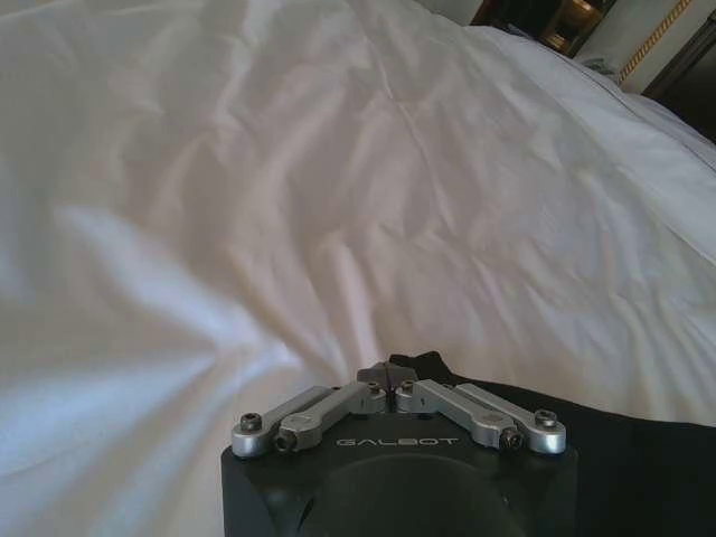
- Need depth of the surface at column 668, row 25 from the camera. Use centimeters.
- 196.7 centimeters.
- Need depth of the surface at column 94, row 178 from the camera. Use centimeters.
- 25.6 centimeters.
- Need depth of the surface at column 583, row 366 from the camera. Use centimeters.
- 35.7 centimeters.
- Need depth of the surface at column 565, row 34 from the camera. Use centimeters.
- 218.5 centimeters.
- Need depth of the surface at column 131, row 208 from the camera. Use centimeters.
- 25.2 centimeters.
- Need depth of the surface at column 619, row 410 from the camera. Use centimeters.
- 34.3 centimeters.
